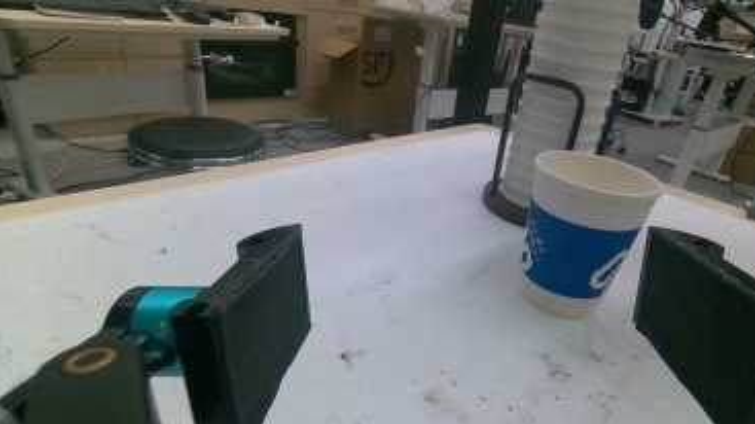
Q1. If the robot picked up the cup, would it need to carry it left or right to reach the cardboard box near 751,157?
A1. right

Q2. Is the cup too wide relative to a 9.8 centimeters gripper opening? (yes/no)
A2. no

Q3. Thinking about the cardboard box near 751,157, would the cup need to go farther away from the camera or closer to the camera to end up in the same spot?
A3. farther

